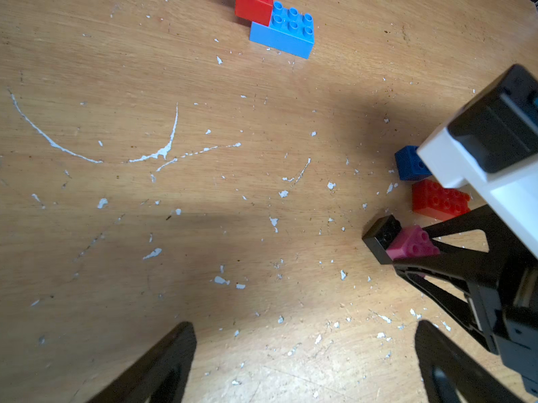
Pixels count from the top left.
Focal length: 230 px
Q: Find the gripper displacement, left-right and up-down in the camera view, that aligns it with the blue brick near (289, 35). In inches, please. Format: JSON Count right and up as positive.
A: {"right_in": -0.4, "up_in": 5.0}
Q: How deep is the pink brick near (412, 244) relative to the fingertips, in the gripper's pointing direction in inches? Format: JSON
A: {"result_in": 3.5}
Q: How much more must the gripper move forward for its fingers to be level with the lego near (441, 203) in inches? Format: JSON
A: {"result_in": 6.2}
Q: What is the depth value of the blue brick near (289, 35) in inches? Format: JSON
A: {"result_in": 8.8}
